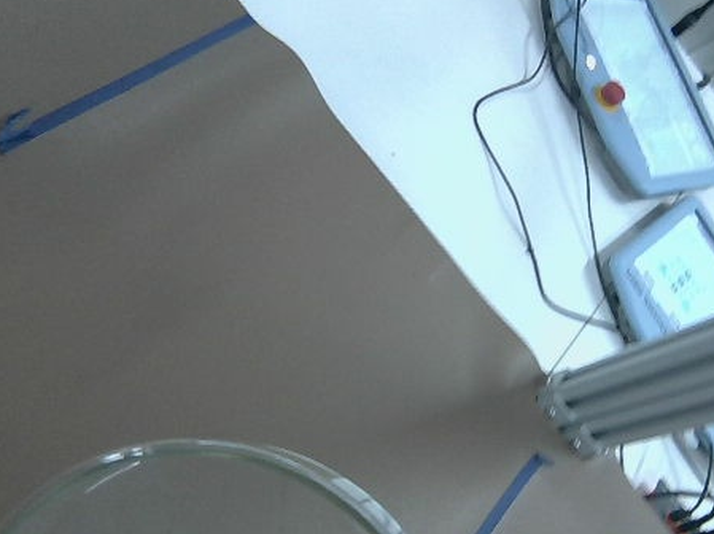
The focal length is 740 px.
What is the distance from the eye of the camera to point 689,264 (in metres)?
0.854

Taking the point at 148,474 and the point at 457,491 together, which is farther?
the point at 457,491

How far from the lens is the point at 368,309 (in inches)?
21.12

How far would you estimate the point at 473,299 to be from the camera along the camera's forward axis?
58.4 cm

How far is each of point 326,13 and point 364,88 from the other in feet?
0.288

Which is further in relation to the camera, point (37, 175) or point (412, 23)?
point (412, 23)

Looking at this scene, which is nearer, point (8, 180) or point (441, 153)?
point (8, 180)

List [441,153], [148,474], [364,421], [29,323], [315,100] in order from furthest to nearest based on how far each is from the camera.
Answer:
1. [441,153]
2. [315,100]
3. [364,421]
4. [29,323]
5. [148,474]

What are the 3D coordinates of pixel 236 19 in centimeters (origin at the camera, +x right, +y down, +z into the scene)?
(-9.1, -18.7, 57.9)

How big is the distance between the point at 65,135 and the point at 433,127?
404mm

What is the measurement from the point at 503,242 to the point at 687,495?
0.314m

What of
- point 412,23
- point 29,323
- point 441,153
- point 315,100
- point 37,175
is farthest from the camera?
point 412,23

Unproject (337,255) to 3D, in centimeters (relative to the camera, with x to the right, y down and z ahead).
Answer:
(-1.4, -0.9, 54.2)

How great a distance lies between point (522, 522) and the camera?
0.527 metres

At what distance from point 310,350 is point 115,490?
274mm

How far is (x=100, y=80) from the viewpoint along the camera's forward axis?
1.670 feet

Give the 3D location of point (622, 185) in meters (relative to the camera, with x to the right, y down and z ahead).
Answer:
(0.324, -0.100, 0.891)

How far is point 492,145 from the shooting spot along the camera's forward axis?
81.5 cm

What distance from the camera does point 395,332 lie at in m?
0.539

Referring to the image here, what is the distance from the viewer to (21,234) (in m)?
0.447

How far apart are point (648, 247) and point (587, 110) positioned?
18.2cm

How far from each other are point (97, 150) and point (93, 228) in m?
0.055

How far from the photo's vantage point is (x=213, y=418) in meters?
0.455
